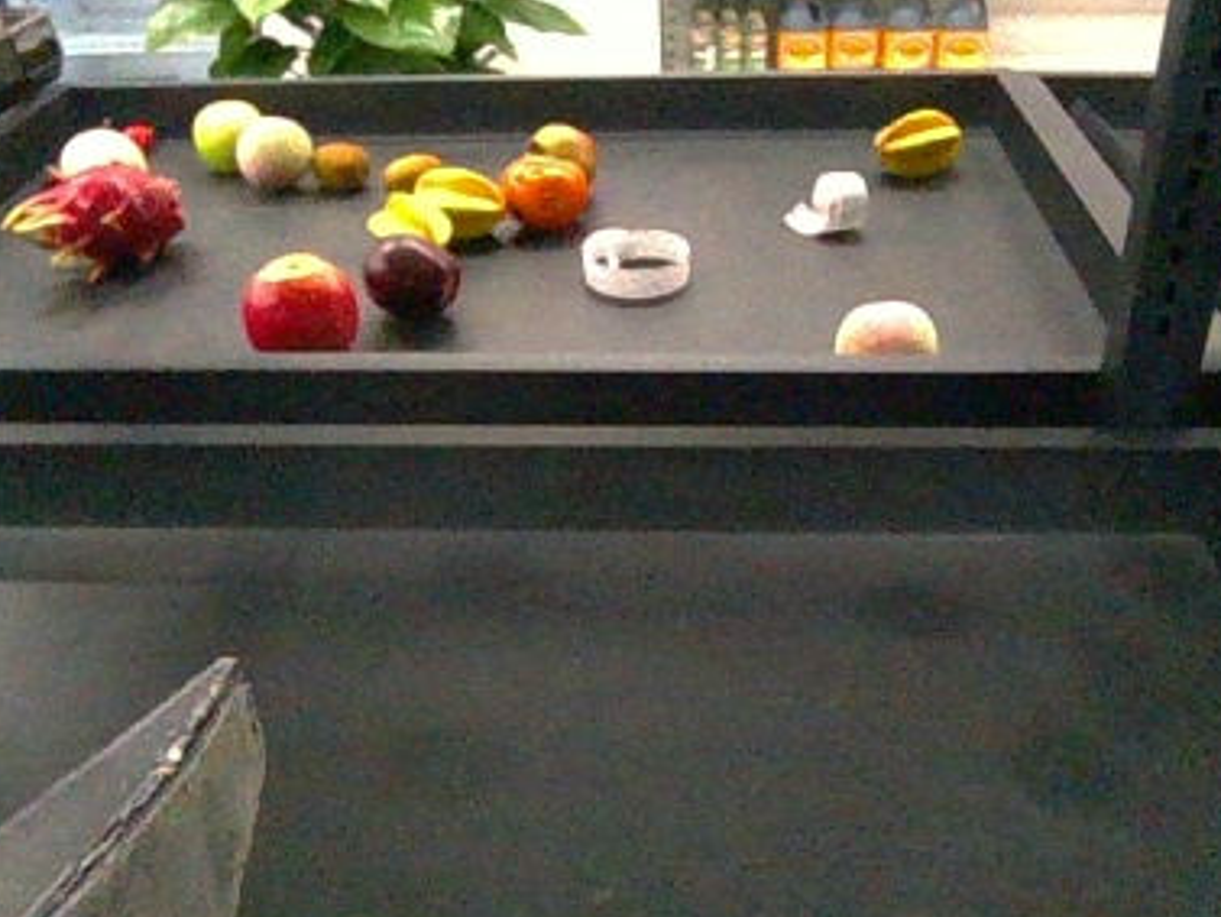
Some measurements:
Input: Pushing the red fruit at <111, 215> from its right side in the image, would it travel toward the middle or the edge of the photo? Format: JSON
Output: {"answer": "the edge"}
Input: Which side should I shove the red fruit at <111, 215> from, left or right, so it slides out of the frame across the more distant side edge? Format: JSON
Output: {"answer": "left"}
